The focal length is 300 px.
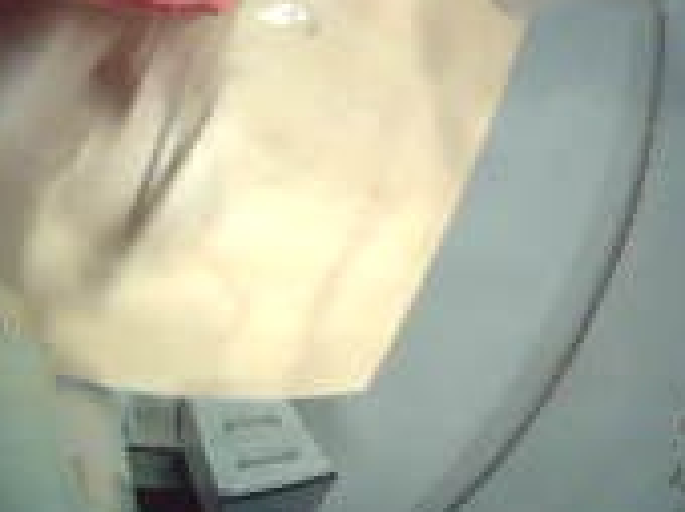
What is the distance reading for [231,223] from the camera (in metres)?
0.230

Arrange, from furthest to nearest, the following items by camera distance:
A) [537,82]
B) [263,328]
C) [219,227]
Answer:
[537,82] → [263,328] → [219,227]

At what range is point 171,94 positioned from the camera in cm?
16.5

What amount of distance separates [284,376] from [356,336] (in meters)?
0.093

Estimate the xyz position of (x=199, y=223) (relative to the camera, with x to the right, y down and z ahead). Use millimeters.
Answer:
(-106, -19, 217)

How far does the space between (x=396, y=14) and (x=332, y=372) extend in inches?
15.55

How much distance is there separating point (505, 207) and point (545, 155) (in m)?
0.176

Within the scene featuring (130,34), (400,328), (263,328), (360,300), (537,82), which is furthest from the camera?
(400,328)

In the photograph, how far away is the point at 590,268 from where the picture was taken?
0.564 meters

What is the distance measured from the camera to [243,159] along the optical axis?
0.688 ft

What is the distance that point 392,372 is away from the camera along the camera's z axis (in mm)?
937

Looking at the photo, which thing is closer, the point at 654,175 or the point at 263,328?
the point at 263,328

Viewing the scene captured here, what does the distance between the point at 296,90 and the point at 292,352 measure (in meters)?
0.255

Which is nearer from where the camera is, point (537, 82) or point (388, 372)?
point (537, 82)

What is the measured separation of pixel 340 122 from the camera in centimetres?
23.2

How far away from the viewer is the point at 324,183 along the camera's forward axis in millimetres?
252

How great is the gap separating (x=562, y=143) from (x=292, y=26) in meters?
0.748

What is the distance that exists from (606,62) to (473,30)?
64.2cm

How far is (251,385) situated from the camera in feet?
1.047

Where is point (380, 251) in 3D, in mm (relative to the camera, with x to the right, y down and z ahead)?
(40, -3, 325)

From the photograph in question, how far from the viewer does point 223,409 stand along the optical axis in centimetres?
101.2

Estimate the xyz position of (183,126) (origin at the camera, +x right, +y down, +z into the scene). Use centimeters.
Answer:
(-11.0, -7.9, 17.9)

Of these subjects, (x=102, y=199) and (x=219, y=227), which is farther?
(x=219, y=227)
